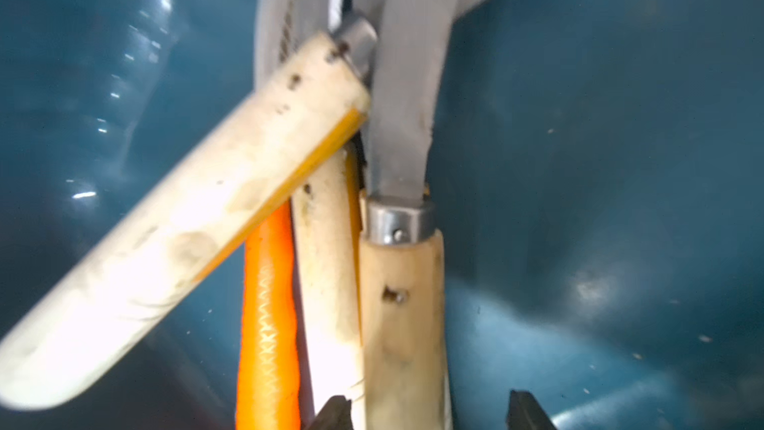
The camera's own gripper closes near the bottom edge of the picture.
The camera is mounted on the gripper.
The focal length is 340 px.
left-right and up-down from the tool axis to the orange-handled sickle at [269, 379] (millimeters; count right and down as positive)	[-68, 29]
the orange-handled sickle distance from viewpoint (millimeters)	139
